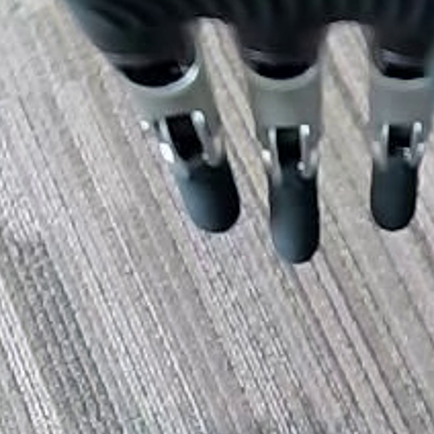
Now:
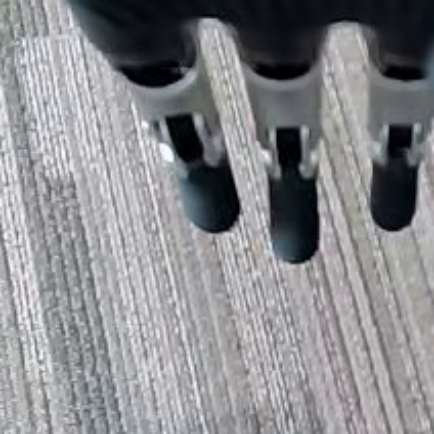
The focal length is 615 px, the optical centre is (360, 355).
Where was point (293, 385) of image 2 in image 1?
[289, 394]
